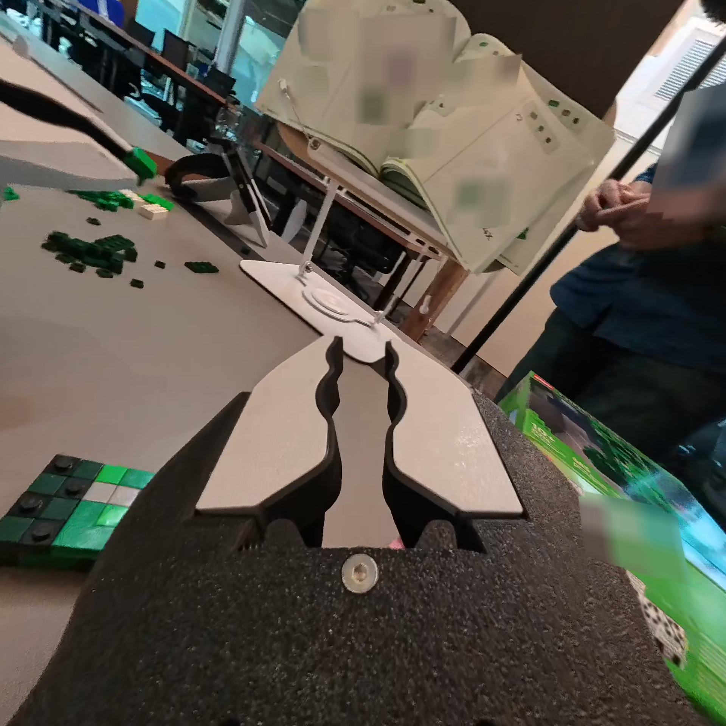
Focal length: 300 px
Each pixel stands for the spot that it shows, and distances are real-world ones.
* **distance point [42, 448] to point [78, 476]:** 35 mm.
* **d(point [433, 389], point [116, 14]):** 4364 mm.
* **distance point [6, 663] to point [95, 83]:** 1137 mm.
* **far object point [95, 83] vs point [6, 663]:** Point [95, 83].
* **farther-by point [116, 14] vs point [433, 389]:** 2462 mm.
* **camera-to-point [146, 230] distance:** 342 mm.
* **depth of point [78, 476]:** 117 mm.
